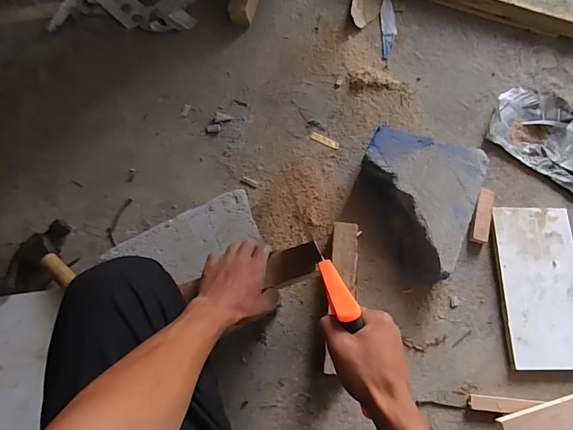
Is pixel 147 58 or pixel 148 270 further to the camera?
pixel 147 58

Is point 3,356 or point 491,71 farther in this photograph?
point 491,71

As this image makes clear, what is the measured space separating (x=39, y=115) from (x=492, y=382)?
94.7 centimetres

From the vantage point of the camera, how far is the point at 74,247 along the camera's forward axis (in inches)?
27.95

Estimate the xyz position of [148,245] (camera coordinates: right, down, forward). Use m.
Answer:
(-0.213, 0.048, 0.633)

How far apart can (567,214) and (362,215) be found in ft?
1.20

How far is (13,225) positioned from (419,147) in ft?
2.38

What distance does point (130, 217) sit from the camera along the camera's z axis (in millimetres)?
735

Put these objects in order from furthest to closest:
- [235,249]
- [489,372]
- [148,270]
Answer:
[489,372]
[235,249]
[148,270]

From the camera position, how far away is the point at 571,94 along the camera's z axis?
0.75 metres

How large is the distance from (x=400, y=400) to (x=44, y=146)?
77.2cm

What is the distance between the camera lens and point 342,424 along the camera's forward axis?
23.89 inches

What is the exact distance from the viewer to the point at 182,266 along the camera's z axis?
61.7cm

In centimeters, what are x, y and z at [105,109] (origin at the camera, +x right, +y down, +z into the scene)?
(-35.1, -20.6, 80.2)

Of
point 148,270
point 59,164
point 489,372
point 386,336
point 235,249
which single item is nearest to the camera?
point 386,336

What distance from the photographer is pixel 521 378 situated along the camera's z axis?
601mm

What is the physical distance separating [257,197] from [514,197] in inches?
18.81

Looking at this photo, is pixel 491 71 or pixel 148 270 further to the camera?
pixel 491 71

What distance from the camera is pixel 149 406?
28.0 centimetres

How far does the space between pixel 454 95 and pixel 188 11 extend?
1.944 ft

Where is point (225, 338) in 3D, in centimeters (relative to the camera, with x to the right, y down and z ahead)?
(-9.6, 19.9, 64.2)

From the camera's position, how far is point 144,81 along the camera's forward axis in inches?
32.07

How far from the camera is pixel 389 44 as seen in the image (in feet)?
2.69
